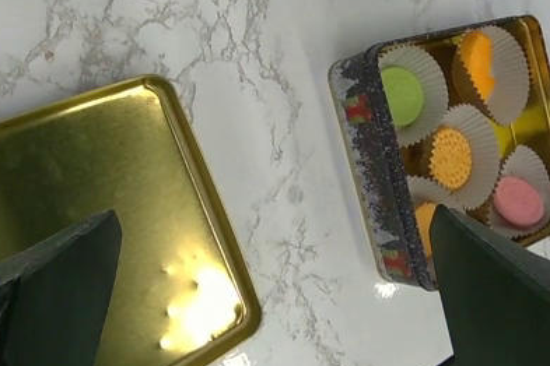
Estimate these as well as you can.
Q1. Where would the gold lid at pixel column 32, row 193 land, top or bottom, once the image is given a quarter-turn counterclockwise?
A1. bottom

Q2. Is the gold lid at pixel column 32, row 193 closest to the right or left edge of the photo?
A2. left

